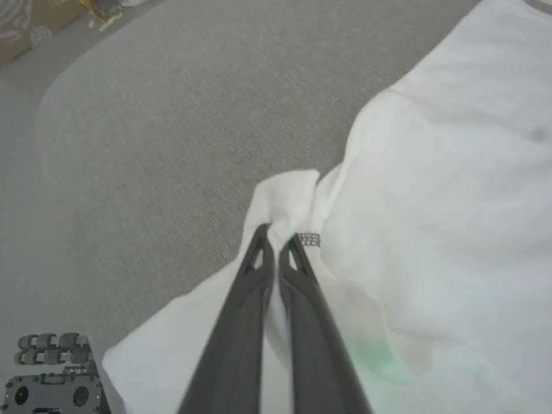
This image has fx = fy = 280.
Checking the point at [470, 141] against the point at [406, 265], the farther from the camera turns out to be the point at [470, 141].
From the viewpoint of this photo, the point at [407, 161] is 18.2 cm away.
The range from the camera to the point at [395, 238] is 16.3 cm.
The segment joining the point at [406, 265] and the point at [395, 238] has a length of 1.6 cm.
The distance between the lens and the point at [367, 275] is 15.7 cm.
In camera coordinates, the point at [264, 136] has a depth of 21.6 cm.
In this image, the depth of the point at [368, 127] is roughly 19.4 cm.
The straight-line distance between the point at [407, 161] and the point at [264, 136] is 10.1 cm.
